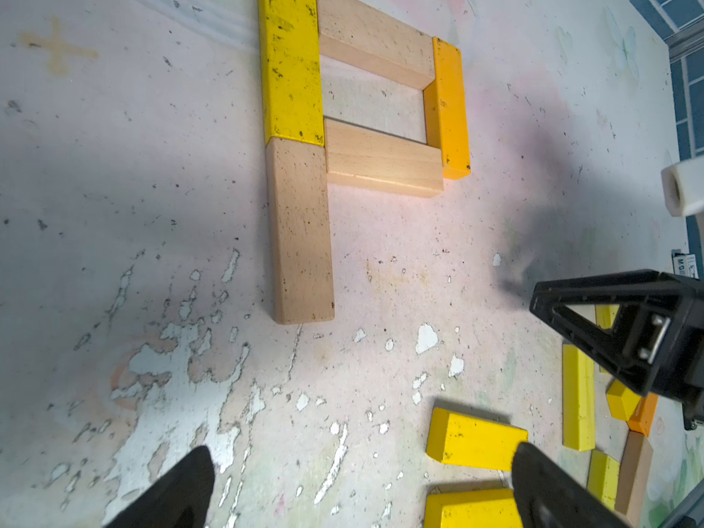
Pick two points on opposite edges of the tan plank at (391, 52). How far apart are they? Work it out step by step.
Actual size ≈ 8.6 cm
Edge pixels: (317, 16), (434, 73)
Size in pixels = √((434 − 317)² + (73 − 16)²) = 130 px
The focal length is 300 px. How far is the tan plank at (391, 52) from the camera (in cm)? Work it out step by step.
Depth = focal length × actual size / size in pixels = 300 × 8.6 / 130 = 19.8 cm
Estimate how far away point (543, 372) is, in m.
0.278
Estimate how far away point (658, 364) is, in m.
0.171
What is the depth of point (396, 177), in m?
0.189
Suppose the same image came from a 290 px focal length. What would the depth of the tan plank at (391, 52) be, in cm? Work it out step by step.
Depth = focal length × actual size / size in pixels = 290 × 8.6 / 130 = 19.2 cm
